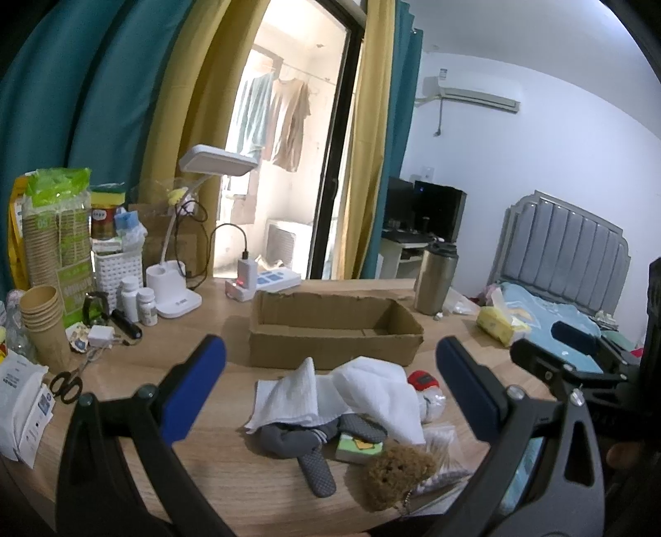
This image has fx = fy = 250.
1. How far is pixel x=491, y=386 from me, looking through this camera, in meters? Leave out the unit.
0.070
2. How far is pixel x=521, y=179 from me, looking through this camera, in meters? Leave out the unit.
1.660
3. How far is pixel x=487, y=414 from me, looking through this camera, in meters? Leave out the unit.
0.064
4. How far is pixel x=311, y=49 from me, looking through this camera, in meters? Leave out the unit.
1.465
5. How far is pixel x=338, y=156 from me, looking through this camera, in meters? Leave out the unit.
1.344
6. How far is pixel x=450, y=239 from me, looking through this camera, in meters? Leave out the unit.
1.867
